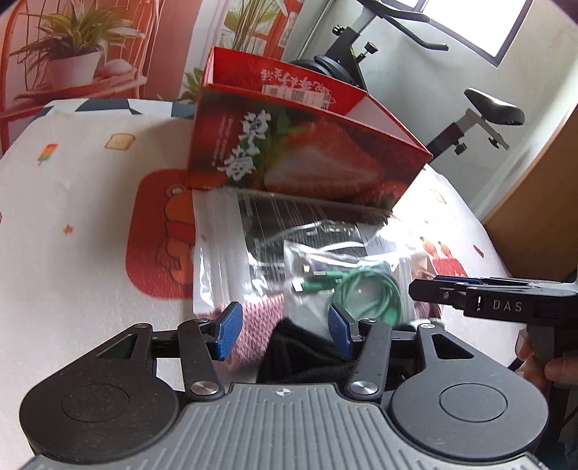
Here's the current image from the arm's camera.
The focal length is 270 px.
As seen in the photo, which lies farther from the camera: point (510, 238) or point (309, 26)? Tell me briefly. point (309, 26)
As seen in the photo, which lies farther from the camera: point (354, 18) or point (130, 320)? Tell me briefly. point (354, 18)
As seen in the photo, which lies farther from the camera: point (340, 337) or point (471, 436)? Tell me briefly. point (340, 337)
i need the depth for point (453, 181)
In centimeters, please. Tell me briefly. Approximately 107.2 centimetres.
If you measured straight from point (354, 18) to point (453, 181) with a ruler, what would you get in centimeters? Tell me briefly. About 96.8 centimetres, straight-line.
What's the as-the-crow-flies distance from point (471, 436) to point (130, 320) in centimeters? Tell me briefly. Approximately 22.5 centimetres.
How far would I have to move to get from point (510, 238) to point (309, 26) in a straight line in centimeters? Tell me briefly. Close to 137.3 centimetres.
